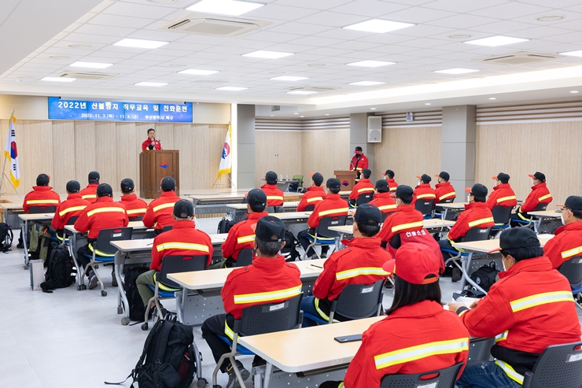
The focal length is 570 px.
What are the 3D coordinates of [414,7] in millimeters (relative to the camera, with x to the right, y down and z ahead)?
(1322, -2002, 6090)

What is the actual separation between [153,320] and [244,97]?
426 inches

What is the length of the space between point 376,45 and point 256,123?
13.7m

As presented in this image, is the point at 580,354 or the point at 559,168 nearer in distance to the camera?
the point at 580,354

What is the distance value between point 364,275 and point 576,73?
28.5ft

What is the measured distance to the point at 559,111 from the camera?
44.3ft

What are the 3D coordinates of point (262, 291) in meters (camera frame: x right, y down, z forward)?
(-0.17, 0.59, 3.45)

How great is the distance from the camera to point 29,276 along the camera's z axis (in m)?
7.73

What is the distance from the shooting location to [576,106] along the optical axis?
13.1m

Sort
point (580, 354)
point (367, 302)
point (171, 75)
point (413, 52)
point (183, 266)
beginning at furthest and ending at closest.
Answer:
1. point (171, 75)
2. point (413, 52)
3. point (183, 266)
4. point (367, 302)
5. point (580, 354)

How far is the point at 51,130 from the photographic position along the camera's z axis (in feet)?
49.8

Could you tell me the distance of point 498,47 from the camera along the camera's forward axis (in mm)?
8344

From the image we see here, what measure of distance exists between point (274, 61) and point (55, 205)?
4342 mm

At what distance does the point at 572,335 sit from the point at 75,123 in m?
14.9

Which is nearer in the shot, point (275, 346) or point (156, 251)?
point (275, 346)

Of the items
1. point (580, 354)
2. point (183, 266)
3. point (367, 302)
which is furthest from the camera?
point (183, 266)

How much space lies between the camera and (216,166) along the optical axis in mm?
17641

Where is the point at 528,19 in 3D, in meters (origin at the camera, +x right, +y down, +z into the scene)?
(2.74, -2.01, 6.54)

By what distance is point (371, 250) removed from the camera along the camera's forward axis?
401 cm

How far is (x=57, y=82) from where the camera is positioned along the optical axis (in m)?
12.8

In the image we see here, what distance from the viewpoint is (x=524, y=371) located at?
2875 mm

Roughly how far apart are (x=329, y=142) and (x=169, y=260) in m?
16.7

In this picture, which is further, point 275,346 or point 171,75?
point 171,75
